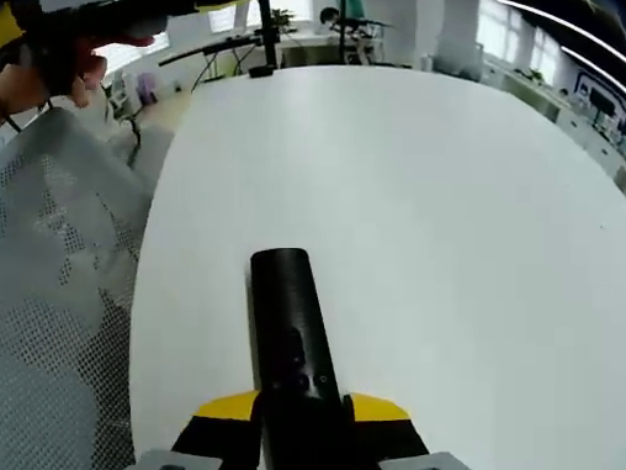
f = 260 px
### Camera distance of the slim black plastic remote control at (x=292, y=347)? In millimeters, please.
121 mm.

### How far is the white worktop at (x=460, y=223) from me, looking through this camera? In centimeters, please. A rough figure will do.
22 cm.

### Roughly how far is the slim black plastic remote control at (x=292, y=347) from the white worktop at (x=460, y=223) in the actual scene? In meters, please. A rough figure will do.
0.19 m.

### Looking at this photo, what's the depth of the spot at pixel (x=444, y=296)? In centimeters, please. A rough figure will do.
17 cm.

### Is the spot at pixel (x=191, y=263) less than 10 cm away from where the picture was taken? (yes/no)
No.

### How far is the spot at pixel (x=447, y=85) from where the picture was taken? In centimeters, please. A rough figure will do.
56 cm.

